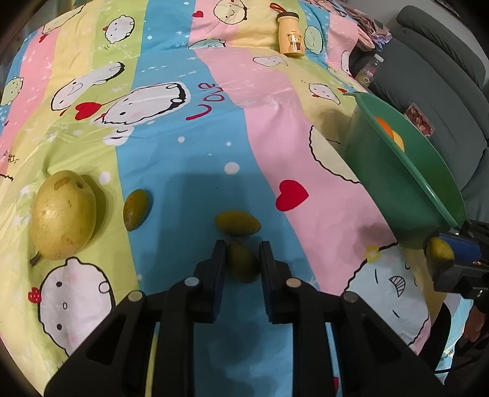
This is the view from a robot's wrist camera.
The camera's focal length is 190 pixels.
The z-distance from the camera to the green oblong fruit at (235, 222) is 12.6 centimeters.
Lengthwise, the green oblong fruit at (235, 222) comes in at around 3.1 centimeters.
Judging by eye, the green bowl is 12.1 centimeters from the camera.
The green oblong fruit at (235, 222) is roughly 1.8 centimeters across.
